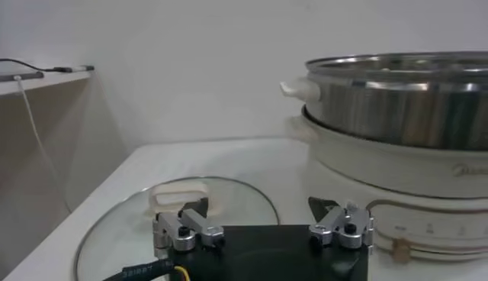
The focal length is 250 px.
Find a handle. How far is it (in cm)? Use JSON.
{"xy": [299, 88], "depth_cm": 32.4}
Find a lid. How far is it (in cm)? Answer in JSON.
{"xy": [116, 245], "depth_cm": 34.6}
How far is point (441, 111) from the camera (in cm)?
22.5
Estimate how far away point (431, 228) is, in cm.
26.7
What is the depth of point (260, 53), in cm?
62.3
